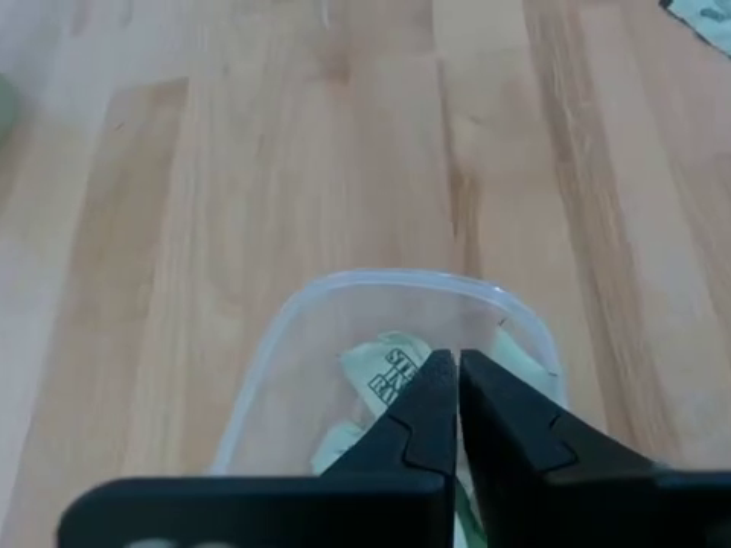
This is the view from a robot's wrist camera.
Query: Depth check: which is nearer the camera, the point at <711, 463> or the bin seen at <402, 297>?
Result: The point at <711, 463>, I think.
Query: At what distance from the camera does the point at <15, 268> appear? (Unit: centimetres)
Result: 25.9 cm.
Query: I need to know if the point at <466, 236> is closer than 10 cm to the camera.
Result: No.
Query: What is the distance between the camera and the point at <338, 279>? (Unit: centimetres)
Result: I'd say 21.5 cm.
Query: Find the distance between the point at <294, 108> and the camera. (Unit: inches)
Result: Approximately 10.3 in.
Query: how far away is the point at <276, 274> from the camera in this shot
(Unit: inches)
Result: 8.8 in.
